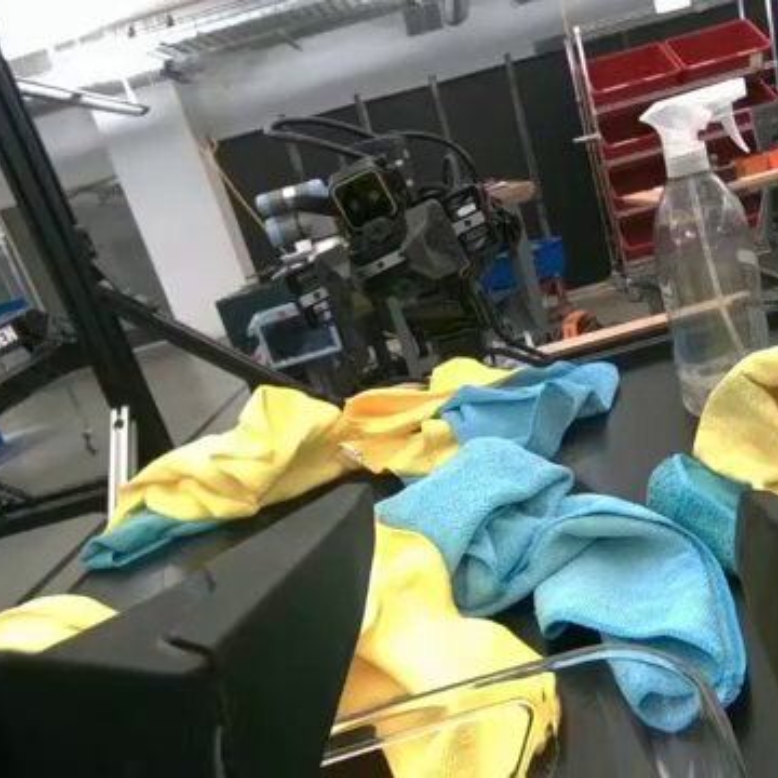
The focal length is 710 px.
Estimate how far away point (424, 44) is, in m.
4.435
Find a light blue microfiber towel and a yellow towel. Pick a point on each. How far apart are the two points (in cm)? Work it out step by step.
Light blue microfiber towel: pixel (519, 411), depth ≈ 59.3 cm
Yellow towel: pixel (299, 441), depth ≈ 61.6 cm
Offset across the image ≈ 19.4 cm
Depth offset = 61.6 - 59.3 = 2.3 cm
Distance = √(offset across the image² + depth offset²) = √(19.4² + 2.3²) = 19.5 cm
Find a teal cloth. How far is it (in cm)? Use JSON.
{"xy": [692, 495], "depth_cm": 40.3}
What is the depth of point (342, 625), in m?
0.089
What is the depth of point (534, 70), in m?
4.283
